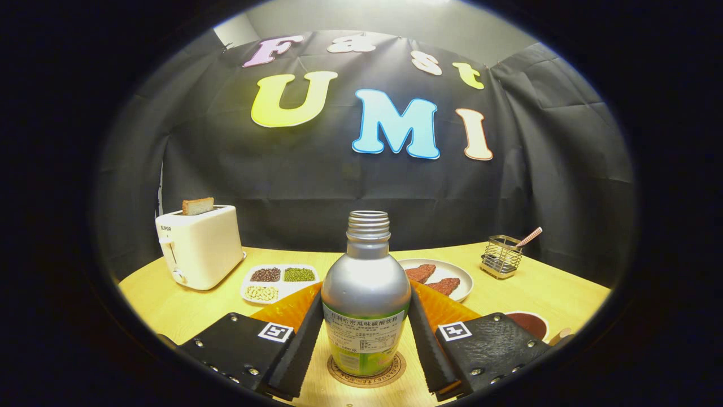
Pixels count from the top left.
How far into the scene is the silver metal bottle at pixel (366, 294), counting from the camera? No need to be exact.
4 inches
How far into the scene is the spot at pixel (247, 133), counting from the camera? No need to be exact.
18 inches
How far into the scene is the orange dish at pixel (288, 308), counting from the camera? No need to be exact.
4 inches
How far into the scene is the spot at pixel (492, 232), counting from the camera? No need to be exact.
28 inches
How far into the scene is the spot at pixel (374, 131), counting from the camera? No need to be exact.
22 inches
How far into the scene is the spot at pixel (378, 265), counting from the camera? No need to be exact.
4 inches
